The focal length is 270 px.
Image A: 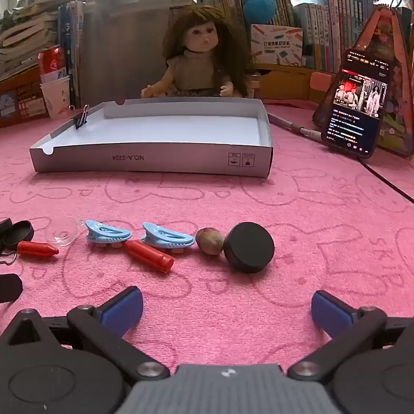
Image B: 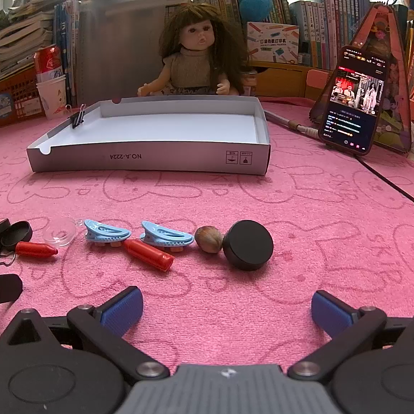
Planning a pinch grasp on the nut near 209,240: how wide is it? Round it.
It measures about 2 centimeters.
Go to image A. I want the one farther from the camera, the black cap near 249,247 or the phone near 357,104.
The more distant is the phone.
